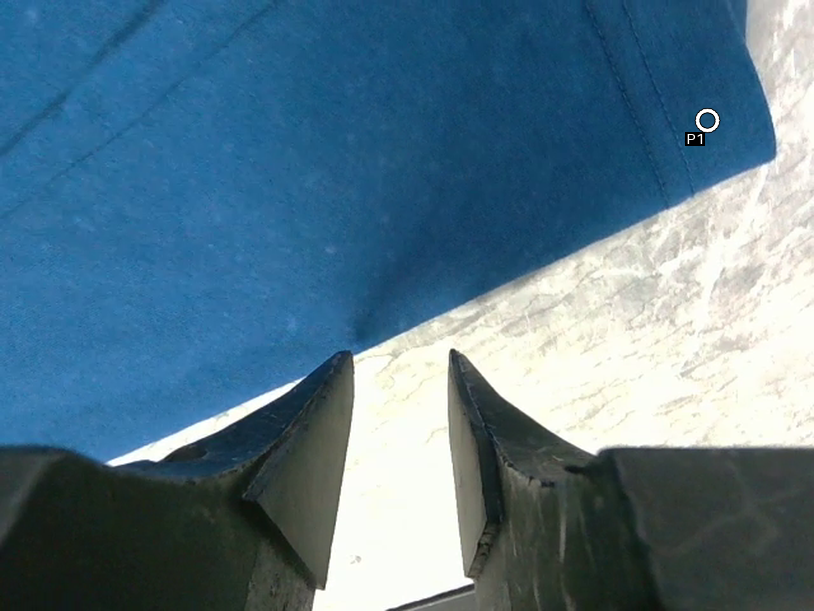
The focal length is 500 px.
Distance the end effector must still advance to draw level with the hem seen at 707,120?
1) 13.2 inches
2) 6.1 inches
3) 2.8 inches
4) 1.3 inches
4
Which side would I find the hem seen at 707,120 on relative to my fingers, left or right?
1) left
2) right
2
